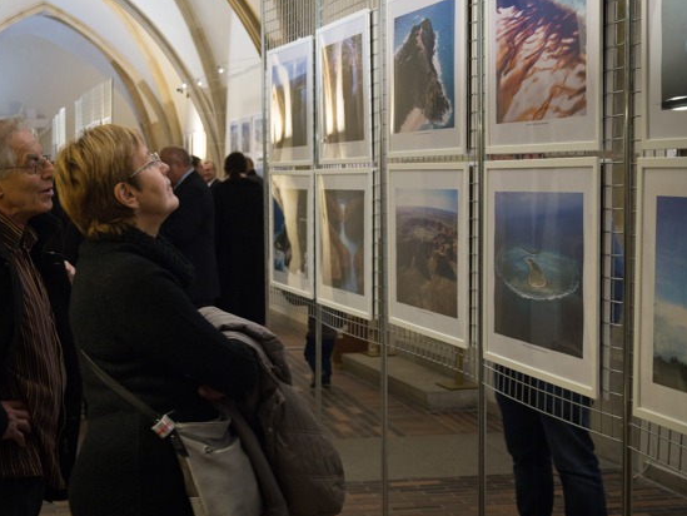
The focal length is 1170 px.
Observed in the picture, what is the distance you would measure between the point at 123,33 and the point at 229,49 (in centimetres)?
922

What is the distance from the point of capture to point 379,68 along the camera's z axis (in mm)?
4395

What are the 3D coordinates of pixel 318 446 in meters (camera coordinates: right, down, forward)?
(-0.06, 0.48, 2.96)

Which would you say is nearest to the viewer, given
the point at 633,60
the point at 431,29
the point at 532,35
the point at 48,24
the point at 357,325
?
the point at 633,60

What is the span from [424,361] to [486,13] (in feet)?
4.26

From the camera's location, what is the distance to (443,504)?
169 inches

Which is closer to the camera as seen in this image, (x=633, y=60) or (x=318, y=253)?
(x=633, y=60)

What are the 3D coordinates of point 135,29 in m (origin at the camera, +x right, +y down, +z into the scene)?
(-4.52, -4.97, 25.58)

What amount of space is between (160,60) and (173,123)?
10.9 ft

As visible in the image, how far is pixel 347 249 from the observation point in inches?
188

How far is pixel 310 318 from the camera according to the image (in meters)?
5.52

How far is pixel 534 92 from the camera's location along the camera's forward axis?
3157 mm

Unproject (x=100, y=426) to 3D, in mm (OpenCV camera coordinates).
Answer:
(-591, 410, 2861)

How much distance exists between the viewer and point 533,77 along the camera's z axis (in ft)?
10.4

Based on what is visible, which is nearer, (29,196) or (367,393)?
(29,196)

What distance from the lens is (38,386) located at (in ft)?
11.1

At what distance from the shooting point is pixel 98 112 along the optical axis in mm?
18599

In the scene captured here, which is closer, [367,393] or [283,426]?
[283,426]

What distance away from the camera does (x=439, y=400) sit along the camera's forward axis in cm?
414

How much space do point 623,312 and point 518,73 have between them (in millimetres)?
808

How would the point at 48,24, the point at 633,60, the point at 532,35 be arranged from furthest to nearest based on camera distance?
the point at 48,24
the point at 532,35
the point at 633,60

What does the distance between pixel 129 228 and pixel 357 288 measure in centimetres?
193

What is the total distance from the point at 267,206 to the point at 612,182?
11.0 feet
